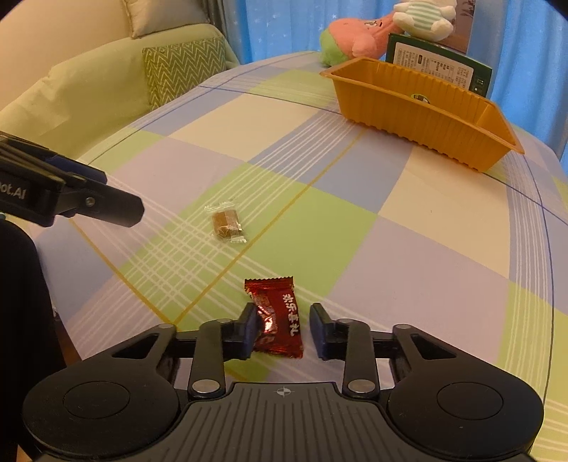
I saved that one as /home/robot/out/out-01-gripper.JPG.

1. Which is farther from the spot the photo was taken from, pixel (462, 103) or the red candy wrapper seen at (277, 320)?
Pixel (462, 103)
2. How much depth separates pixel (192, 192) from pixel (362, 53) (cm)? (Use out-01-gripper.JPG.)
16.2 centimeters
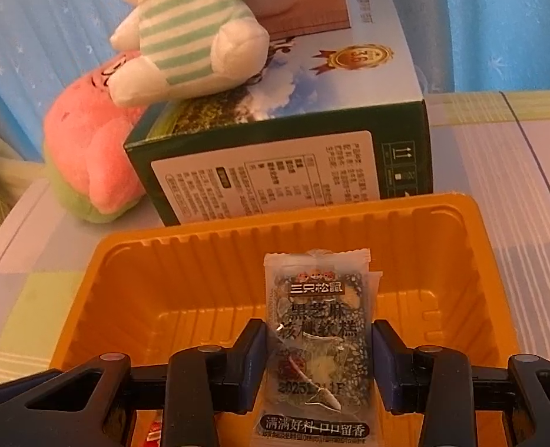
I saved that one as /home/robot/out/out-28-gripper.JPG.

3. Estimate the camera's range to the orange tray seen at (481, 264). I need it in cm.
22.3 centimeters
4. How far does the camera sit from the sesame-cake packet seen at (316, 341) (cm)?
13.7 centimeters
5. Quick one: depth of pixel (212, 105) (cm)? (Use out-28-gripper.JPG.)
29.5 centimeters
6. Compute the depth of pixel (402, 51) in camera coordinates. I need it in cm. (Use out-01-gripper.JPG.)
35.6 centimeters
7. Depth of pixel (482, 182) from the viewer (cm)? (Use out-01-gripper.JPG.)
26.5 centimeters
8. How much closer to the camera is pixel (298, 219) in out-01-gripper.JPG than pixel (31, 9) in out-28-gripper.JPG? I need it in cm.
56.7 centimeters
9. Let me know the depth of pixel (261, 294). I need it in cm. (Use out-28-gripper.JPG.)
32.2 centimeters
